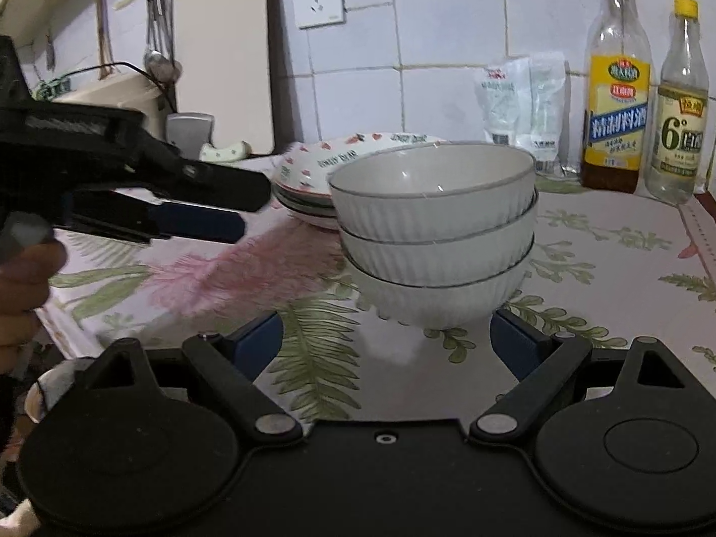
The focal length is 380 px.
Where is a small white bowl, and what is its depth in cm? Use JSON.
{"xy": [440, 176], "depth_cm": 25.4}
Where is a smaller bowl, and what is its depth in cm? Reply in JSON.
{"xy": [437, 308], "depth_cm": 19.1}
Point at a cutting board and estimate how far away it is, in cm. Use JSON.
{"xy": [221, 5], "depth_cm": 52.5}
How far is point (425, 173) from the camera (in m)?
0.255
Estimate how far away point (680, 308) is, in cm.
21.3
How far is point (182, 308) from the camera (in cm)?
26.9
